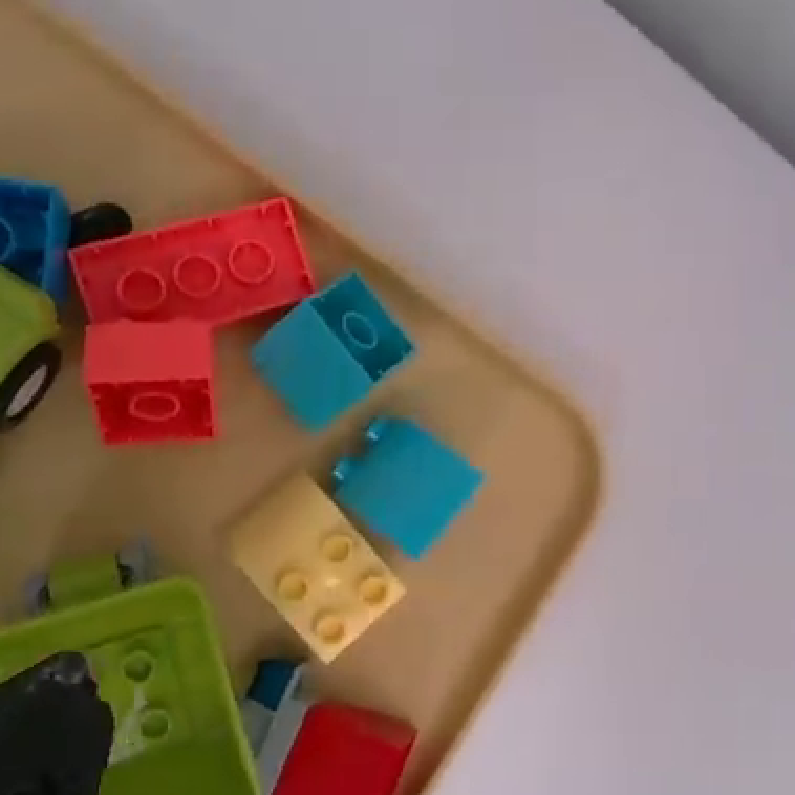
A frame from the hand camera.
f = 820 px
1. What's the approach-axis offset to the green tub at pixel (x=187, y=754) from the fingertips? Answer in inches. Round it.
3in more.
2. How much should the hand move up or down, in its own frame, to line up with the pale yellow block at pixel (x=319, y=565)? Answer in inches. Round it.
The gripper should go 3in down.
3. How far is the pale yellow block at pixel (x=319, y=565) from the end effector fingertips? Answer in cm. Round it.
Distance is 15cm.
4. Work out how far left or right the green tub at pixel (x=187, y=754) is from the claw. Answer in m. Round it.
Something like 0.08m to the left.
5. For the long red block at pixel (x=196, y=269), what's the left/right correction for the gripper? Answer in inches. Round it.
3in to the left.
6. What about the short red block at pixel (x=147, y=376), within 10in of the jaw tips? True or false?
true
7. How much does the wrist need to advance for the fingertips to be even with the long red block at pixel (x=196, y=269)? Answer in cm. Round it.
Around 16cm to go.
